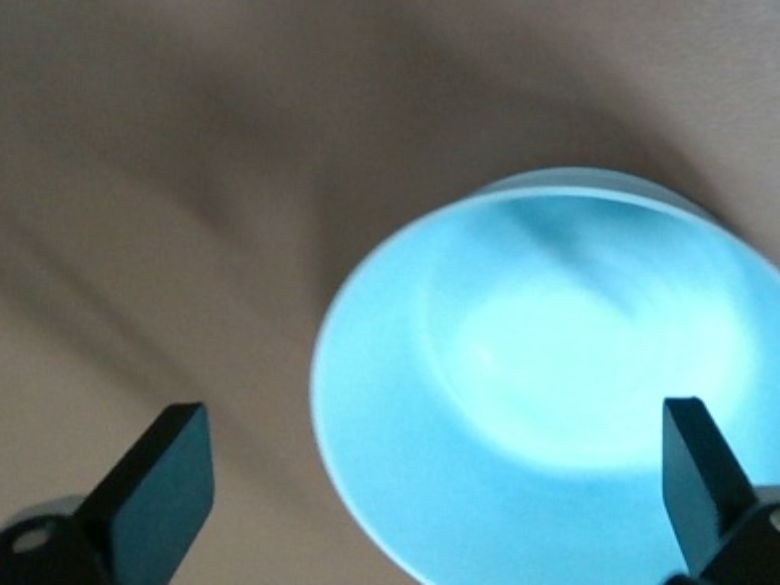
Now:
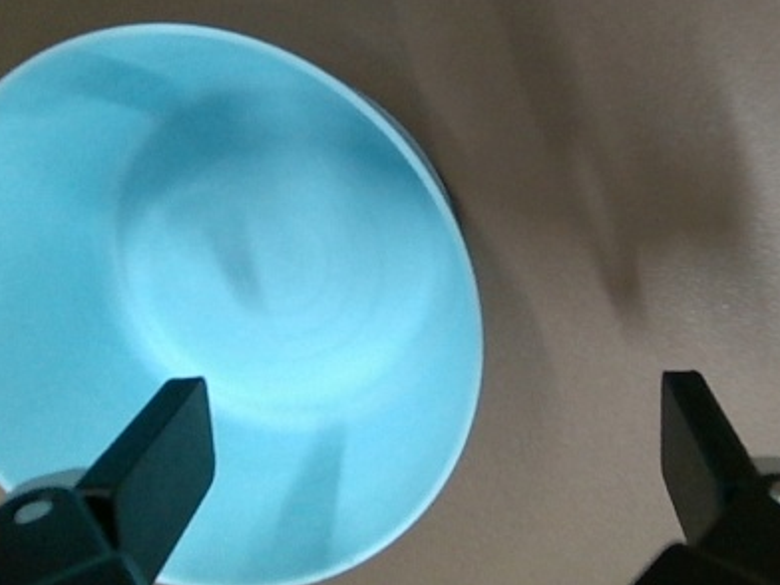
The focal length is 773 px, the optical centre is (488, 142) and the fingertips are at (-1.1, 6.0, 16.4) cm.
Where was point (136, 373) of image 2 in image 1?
[499, 466]
